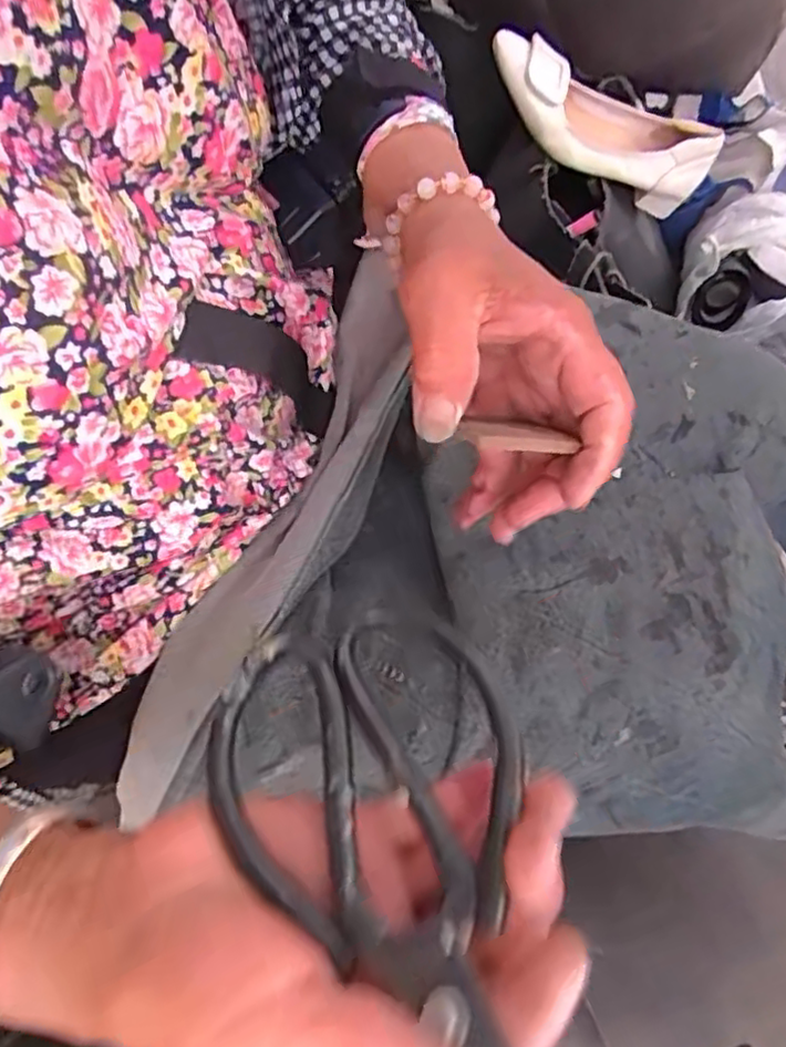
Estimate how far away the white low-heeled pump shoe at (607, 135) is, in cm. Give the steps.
Opposite edges: (492, 46), (714, 163)
Physical size across the view: about 25.9 cm
Size in pixels = sqrt((714 - 492)^2 + (163 - 46)^2) = 251 px
Focal length: about 690 px
Depth = focal length * physical size / size in pixels = 690 * 25.9 / 251 = 71.2 cm
